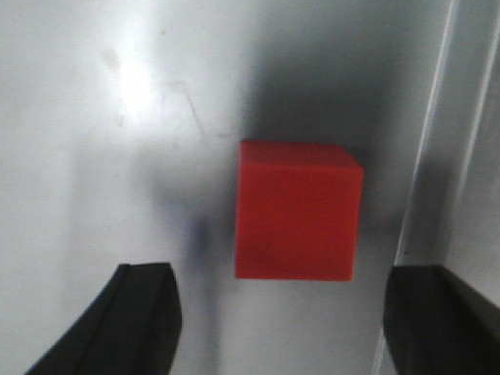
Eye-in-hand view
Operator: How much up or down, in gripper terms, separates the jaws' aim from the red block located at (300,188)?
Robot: A correction of 2.0 cm up.
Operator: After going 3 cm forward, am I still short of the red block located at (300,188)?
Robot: no
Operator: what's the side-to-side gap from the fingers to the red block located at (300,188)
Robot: It's 0.8 cm to the right.
